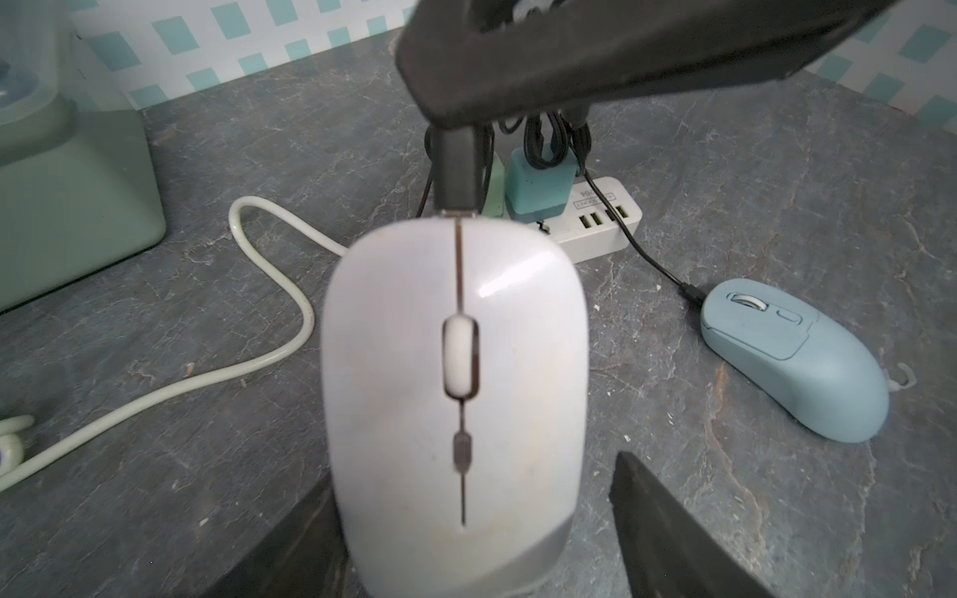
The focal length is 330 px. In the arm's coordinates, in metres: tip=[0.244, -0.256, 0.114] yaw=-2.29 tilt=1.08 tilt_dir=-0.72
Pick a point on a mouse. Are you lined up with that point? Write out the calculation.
Mouse: pixel (782, 343)
Going straight down, the gripper lands at: (483, 478)
Gap right in the picture ≈ 0.176 m
Gap up in the picture ≈ 0.075 m
Picture right, in the arm's axes = (cos(yaw), sin(yaw)) = (cos(-2.29), sin(-2.29)) = (-0.659, -0.752)
Picture up, in the arm's axes = (-sin(yaw), cos(yaw)) = (0.752, -0.659)
Move = gap right · picture right + gap up · picture up = 0.176 · (-0.659, -0.752) + 0.075 · (0.752, -0.659) = (-0.060, -0.182) m
Target = tip + move = (0.244, -0.256) + (-0.060, -0.182) = (0.184, -0.438) m
Length of the move = √((-0.060)² + (-0.182)²) = 0.192 m
Lined up (within 0.02 m)? 0.192 ≥ 0.02, so no
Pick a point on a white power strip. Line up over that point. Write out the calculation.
White power strip: pixel (586, 231)
Going straight down, the gripper lands at: (483, 478)
Gap right in the picture ≈ 0.075 m
Gap up in the picture ≈ 0.157 m
Picture right, in the arm's axes = (cos(yaw), sin(yaw)) = (cos(-2.29), sin(-2.29)) = (-0.659, -0.752)
Picture up, in the arm's axes = (-sin(yaw), cos(yaw)) = (0.752, -0.659)
Move = gap right · picture right + gap up · picture up = 0.075 · (-0.659, -0.752) + 0.157 · (0.752, -0.659) = (0.069, -0.160) m
Target = tip + move = (0.244, -0.256) + (0.069, -0.160) = (0.313, -0.416) m
Length of the move = √(0.069² + (-0.160)²) = 0.174 m
Lined up already (within 0.02 m)? 0.174 ≥ 0.02, so no
